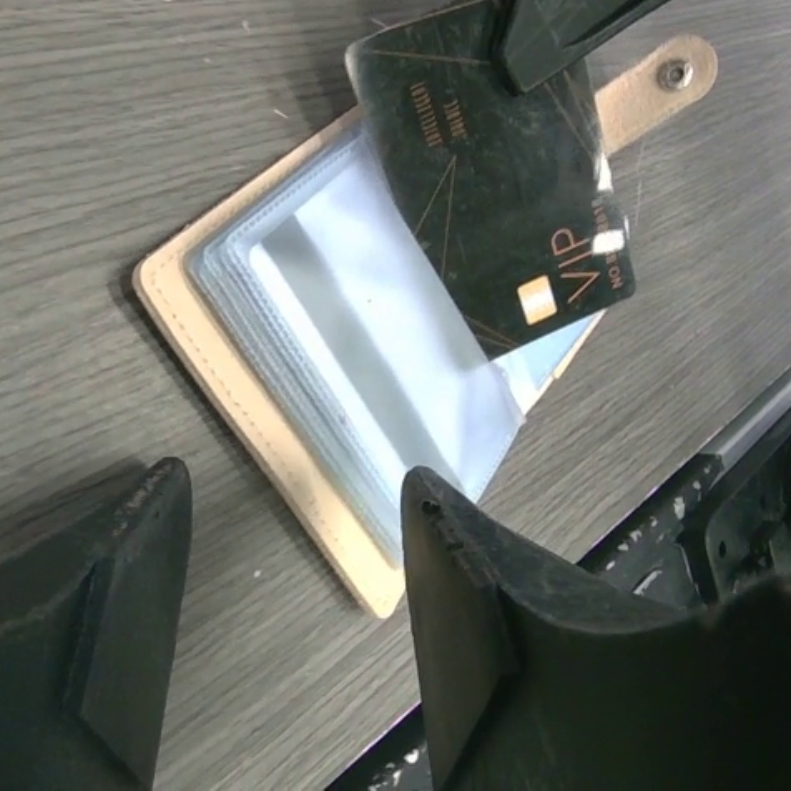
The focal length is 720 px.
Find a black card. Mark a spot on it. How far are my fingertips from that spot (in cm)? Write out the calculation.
Where the fingertips would meet: at (293, 483), depth ≈ 14.9 cm
Black card: at (489, 152), depth ≈ 17.1 cm
Forward = object depth - fingertip depth = 17.1 - 14.9 = 2.2 cm
Right of the fingertips ≈ 4.6 cm
Down from the fingertips ≈ -7.6 cm
Distance = sqrt(forward^2 + right^2 + down^2) = sqrt(2.2^2 + 4.6^2 + (-7.6)^2) = 9.2 cm
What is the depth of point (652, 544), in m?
0.265
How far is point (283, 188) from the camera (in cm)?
16.1
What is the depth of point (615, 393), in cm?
25.5
